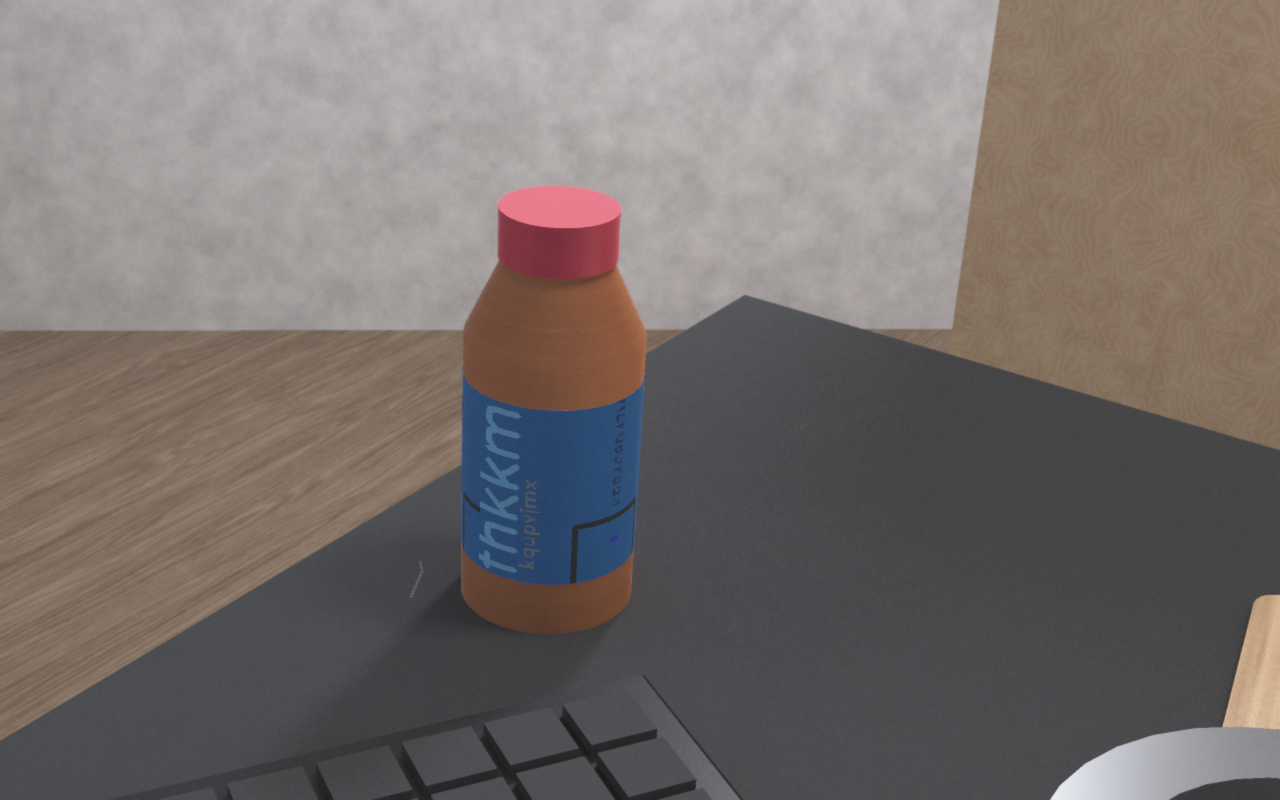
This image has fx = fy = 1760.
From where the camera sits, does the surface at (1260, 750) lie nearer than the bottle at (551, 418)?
Yes.
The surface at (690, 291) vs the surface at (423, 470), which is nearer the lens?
The surface at (423, 470).
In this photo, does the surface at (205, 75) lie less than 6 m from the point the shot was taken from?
Yes.
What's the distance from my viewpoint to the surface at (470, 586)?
Depth: 0.46 m.
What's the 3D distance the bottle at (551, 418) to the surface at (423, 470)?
About 1.96 m.
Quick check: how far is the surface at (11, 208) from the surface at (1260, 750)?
Around 2.53 m.
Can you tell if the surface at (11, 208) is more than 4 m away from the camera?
No.
